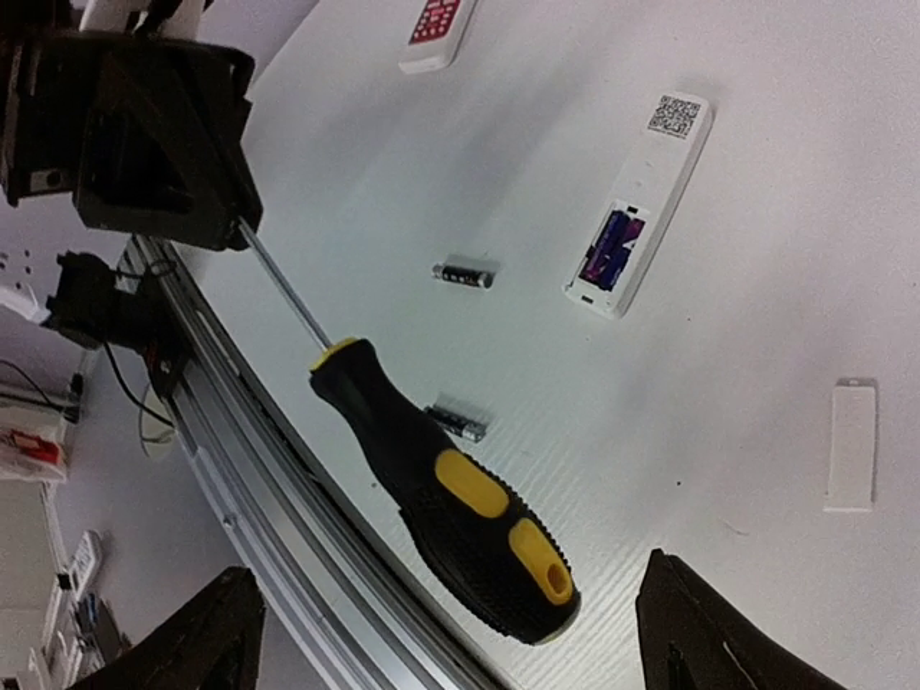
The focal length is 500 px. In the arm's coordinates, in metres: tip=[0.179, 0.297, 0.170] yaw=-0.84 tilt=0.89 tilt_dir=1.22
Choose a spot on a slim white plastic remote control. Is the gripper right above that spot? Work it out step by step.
Slim white plastic remote control: at (633, 201)
Spot straight below the gripper: (459, 593)
Offset right in the image ≈ 0.032 m
Offset up in the image ≈ 0.172 m
Image right, in the arm's axes = (cos(yaw), sin(yaw)) = (cos(-0.84), sin(-0.84)) = (0.667, -0.745)
Image up, in the arm's axes = (-sin(yaw), cos(yaw)) = (0.745, 0.667)
Move = offset right × image right + offset up × image up = 0.032 × (0.667, -0.745) + 0.172 × (0.745, 0.667) = (0.149, 0.091) m
Goal = tip + move = (0.179, 0.297) + (0.149, 0.091) = (0.328, 0.388) m
Length of the move = √(0.149² + 0.091²) = 0.175 m
Lined up (within 0.02 m)? 0.175 ≥ 0.02, so no
